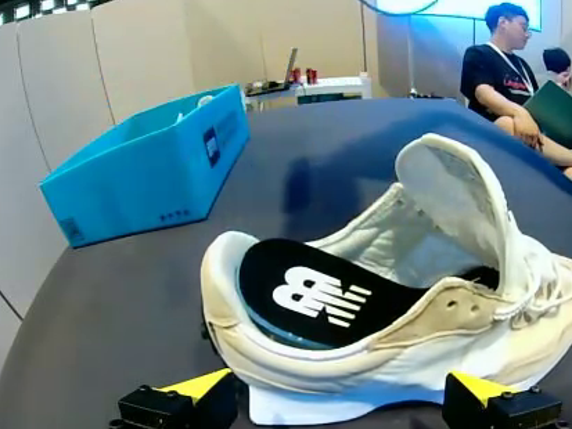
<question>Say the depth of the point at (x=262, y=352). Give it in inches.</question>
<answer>4.8 in.</answer>
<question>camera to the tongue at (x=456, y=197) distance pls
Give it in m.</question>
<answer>0.131 m.</answer>
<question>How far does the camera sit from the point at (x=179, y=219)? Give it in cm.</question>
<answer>40.3 cm.</answer>
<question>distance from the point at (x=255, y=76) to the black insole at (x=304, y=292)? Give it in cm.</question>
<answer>247.8 cm.</answer>
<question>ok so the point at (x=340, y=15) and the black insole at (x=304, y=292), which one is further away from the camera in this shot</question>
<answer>The point at (x=340, y=15).</answer>
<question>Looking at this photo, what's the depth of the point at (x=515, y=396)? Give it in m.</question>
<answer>0.052 m.</answer>
